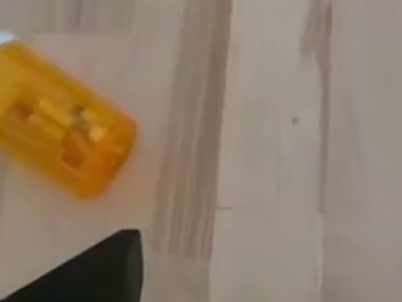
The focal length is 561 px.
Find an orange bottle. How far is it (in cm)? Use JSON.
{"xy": [40, 120], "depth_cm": 23.5}
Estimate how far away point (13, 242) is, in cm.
24.0
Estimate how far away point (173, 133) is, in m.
0.25
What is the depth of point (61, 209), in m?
0.24
